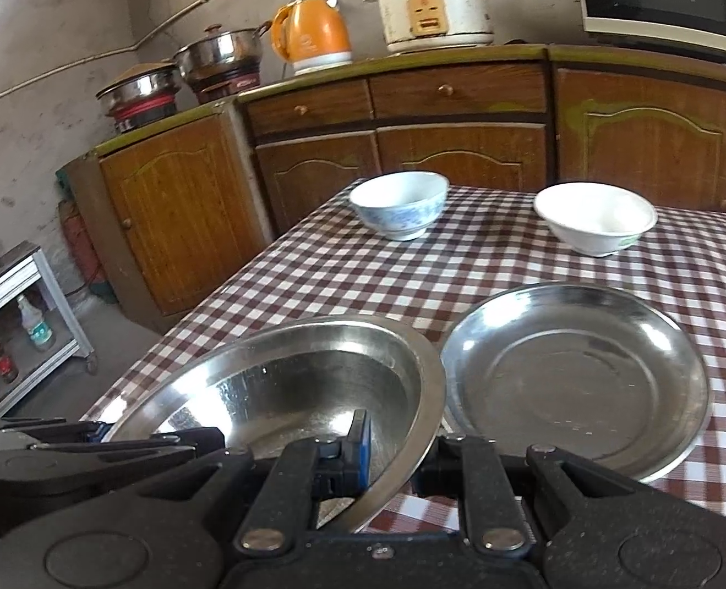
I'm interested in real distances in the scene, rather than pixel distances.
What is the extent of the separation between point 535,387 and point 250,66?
1256mm

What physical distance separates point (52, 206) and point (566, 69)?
6.633 ft

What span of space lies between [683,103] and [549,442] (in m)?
0.66

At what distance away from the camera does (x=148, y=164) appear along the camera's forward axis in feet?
3.18

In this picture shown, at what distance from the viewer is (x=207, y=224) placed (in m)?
1.09

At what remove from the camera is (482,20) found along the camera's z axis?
75.8 centimetres

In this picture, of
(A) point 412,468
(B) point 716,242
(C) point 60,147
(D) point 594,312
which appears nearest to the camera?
(A) point 412,468

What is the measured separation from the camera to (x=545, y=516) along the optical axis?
6.6cm

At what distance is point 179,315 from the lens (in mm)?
1205

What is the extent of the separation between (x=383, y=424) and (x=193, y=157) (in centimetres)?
104.8

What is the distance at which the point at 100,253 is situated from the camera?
1.28 m

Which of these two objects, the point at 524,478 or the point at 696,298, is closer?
the point at 524,478

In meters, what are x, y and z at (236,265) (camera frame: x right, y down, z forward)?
(-0.374, -0.089, 1.178)

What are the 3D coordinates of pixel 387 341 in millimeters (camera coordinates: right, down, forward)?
(10, 20, 169)

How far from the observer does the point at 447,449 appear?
0.314 feet

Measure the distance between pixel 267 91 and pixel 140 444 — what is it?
3.214ft

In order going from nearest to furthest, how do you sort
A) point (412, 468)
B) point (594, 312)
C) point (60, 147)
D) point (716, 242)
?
point (412, 468) < point (594, 312) < point (716, 242) < point (60, 147)

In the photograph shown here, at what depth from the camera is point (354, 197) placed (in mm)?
529

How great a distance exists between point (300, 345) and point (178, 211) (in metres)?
1.02

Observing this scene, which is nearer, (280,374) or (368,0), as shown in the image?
(280,374)

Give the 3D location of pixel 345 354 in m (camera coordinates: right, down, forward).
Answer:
(-0.008, 0.027, 0.185)

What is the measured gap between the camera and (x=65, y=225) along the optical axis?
1.41 metres
